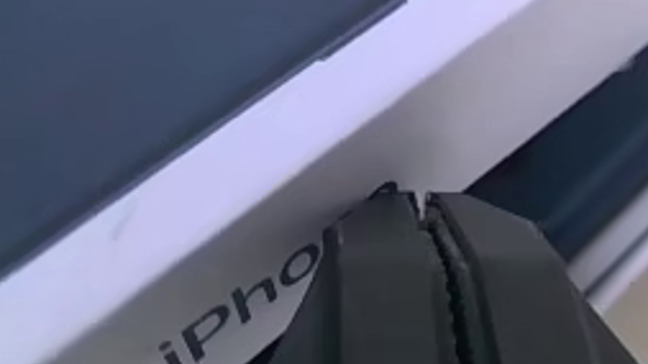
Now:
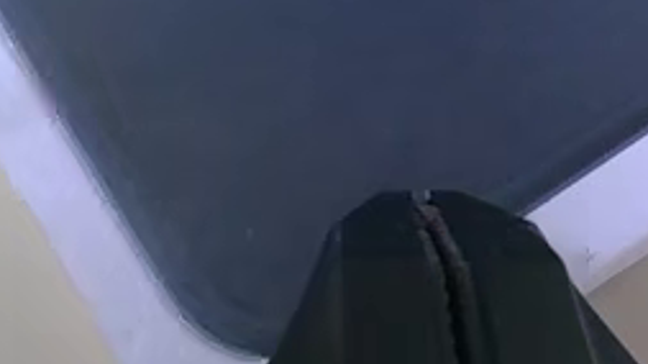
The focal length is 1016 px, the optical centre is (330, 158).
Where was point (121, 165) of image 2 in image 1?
out of view
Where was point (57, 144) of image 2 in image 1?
out of view
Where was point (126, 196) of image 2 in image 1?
out of view
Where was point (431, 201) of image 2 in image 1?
on the gripper
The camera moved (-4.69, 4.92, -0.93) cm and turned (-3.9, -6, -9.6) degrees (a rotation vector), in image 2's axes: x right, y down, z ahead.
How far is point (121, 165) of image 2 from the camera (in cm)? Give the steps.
Same point in image 1: out of view, so can't triangulate
Estimated depth ~ 10.7 cm
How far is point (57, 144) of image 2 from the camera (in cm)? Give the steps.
Same point in image 1: out of view, so can't triangulate
Estimated depth ~ 10.9 cm
